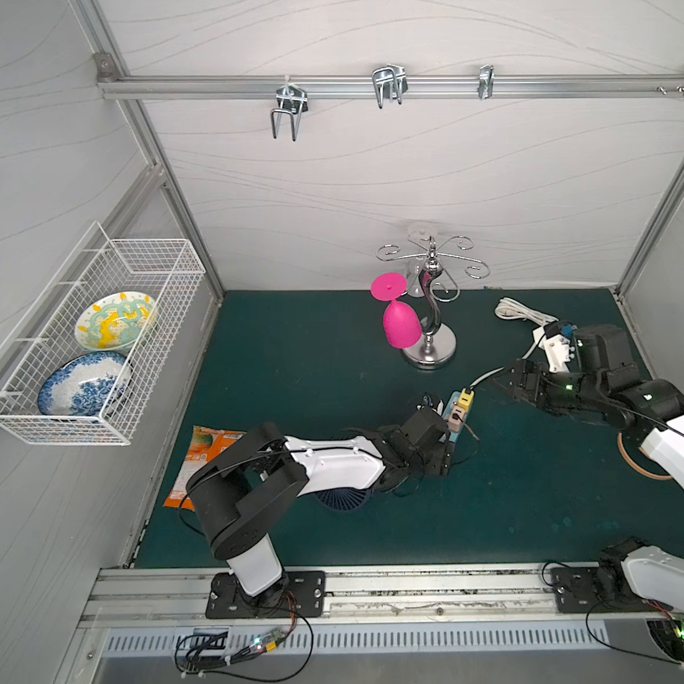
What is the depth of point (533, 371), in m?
0.663
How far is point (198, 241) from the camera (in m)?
1.107
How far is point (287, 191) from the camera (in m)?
1.033
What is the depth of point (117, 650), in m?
0.700
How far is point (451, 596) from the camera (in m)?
0.763
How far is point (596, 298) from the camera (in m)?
1.229
